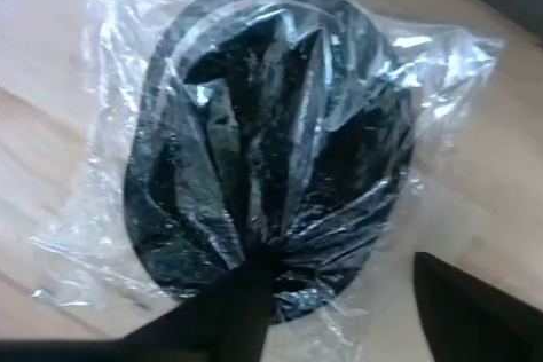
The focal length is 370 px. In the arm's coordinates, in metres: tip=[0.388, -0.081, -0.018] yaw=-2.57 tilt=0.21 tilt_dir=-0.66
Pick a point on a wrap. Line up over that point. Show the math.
Wrap: at (296, 202)
Where the gripper would land: (343, 267)
Error right in the image: about -0.013 m
Error up in the image: about 0.021 m
Image right, in the arm's axes = (cos(yaw), sin(yaw)) = (cos(-2.57), sin(-2.57)) = (-0.841, -0.541)
Image up, in the arm's axes = (-sin(yaw), cos(yaw)) = (0.541, -0.841)
Move = error right * image right + error up * image up = -0.013 * (-0.841, -0.541) + 0.021 * (0.541, -0.841) = (0.022, -0.011) m
Goal = tip + move = (0.388, -0.081) + (0.022, -0.011) = (0.410, -0.092) m
Length of the move = sqrt(0.022^2 + (-0.011)^2) = 0.025 m
Lined up before moving (within 0.02 m)? 0.025 >= 0.02, so no
